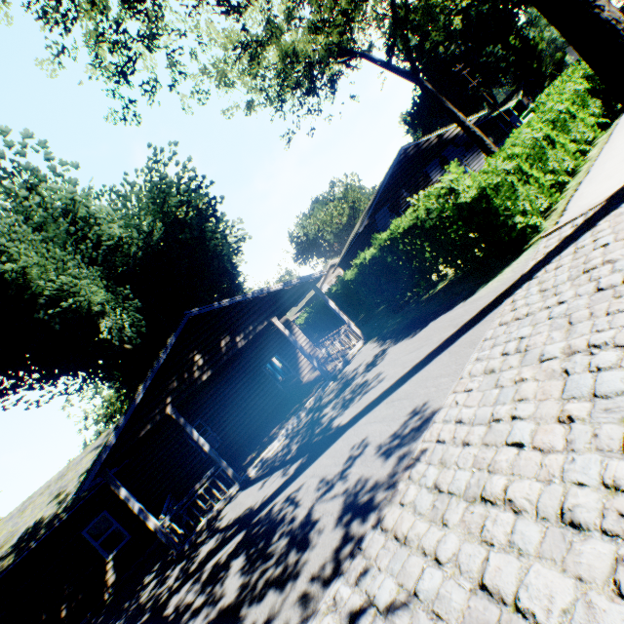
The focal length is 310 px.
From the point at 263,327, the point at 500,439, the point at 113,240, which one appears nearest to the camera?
the point at 500,439

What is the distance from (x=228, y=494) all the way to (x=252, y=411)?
5915mm

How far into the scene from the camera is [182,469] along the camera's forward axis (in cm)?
1451

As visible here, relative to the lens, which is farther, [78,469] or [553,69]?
[553,69]

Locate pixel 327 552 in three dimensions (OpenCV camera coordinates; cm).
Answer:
(22, 355, 461)

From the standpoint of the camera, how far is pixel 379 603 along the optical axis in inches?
128

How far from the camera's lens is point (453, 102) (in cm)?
5925

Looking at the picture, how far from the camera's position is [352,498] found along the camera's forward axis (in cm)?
521

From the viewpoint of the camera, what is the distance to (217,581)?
6512 millimetres

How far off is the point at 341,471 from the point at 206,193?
738 inches

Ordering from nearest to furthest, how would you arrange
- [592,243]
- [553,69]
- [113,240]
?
[592,243] < [113,240] < [553,69]

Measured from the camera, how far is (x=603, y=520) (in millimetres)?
2385

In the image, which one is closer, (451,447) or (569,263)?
(451,447)

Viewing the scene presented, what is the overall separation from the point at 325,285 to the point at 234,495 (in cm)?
4481

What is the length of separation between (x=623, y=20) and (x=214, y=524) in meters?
15.4

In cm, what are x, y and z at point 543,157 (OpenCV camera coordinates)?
(688, -459, 927)

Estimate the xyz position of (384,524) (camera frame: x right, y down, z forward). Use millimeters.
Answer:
(968, 2825, 4156)

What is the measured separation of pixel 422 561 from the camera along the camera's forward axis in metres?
3.24

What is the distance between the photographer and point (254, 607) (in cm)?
486

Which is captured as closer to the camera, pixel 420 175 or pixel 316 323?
pixel 420 175

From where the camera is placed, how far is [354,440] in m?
6.94

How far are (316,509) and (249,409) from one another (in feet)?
36.3

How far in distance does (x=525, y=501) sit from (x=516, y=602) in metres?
0.82
